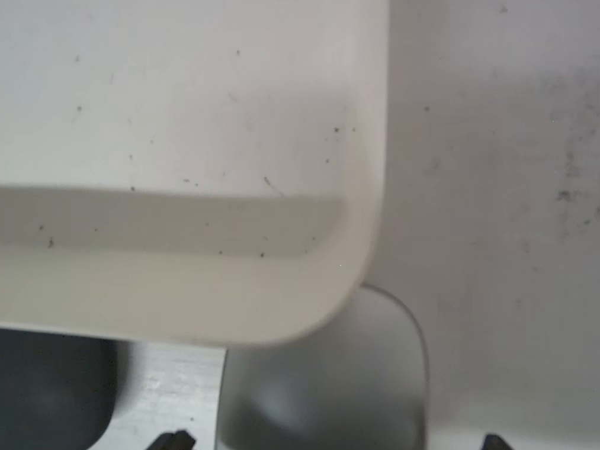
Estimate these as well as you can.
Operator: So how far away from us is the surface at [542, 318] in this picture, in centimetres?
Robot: 10.9
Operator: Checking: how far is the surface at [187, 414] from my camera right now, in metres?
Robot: 0.130
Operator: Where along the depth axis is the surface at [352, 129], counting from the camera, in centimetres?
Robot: 11.2
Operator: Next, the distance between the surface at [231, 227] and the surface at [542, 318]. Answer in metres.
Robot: 0.093
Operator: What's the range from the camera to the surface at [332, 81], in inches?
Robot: 4.4
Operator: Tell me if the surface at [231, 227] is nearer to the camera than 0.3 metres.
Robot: yes
